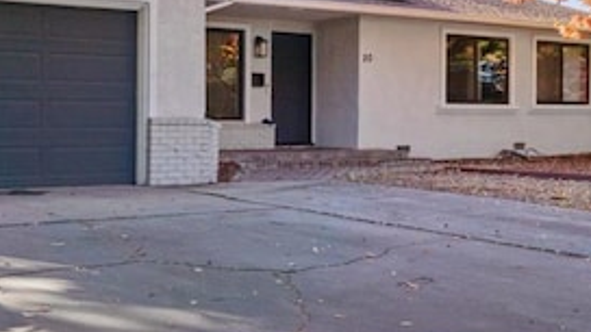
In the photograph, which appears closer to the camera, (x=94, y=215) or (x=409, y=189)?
(x=94, y=215)

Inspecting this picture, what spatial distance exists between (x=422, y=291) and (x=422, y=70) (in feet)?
34.4

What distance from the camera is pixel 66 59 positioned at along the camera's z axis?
9.92 m

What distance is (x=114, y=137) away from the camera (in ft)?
34.0

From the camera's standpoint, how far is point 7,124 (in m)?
9.54

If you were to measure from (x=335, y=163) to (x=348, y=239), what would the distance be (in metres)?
7.03

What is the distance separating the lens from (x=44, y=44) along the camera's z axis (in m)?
9.74

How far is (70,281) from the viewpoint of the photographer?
507 cm

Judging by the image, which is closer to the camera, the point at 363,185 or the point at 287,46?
the point at 363,185

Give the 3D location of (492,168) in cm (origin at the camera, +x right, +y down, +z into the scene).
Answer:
(310, 2, 1406)

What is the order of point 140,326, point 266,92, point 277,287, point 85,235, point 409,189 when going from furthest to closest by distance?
point 266,92 → point 409,189 → point 85,235 → point 277,287 → point 140,326

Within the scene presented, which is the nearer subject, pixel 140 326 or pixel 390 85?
pixel 140 326

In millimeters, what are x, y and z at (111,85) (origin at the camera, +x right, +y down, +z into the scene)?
(-2248, -983, 10266)

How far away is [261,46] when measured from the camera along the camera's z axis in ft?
47.1

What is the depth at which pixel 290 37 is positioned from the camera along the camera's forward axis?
14959mm

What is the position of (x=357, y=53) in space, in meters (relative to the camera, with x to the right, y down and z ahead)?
(1.02, -1.90, 14.40)

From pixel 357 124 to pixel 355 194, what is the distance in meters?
4.56

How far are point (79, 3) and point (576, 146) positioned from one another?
1144 centimetres

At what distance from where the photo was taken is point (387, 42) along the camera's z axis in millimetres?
14748

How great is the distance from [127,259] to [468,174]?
26.6 ft

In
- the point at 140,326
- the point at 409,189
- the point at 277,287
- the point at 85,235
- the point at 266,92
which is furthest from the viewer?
the point at 266,92

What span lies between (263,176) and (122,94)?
2.71 metres

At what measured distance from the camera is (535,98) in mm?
16994
